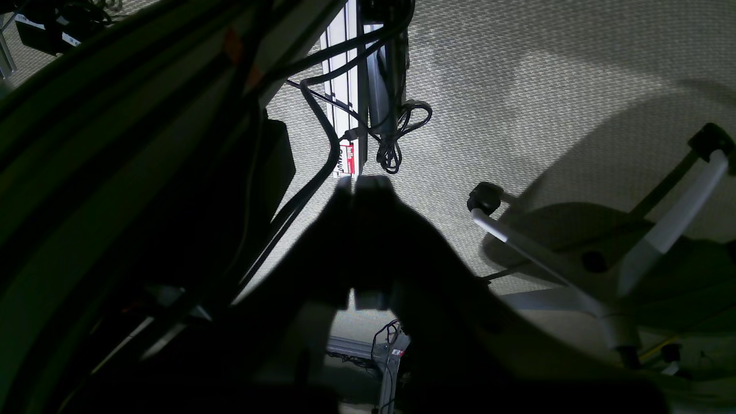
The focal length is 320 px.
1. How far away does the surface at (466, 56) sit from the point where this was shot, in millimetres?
Roughly 474 mm
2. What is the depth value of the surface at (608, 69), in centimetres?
Roughly 45.4 cm
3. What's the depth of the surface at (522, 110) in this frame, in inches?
Roughly 20.4 in
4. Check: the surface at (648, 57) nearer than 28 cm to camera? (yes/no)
No
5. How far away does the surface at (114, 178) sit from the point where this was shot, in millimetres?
Roughly 133 mm
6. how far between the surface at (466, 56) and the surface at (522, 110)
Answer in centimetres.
Roughly 13.4 cm
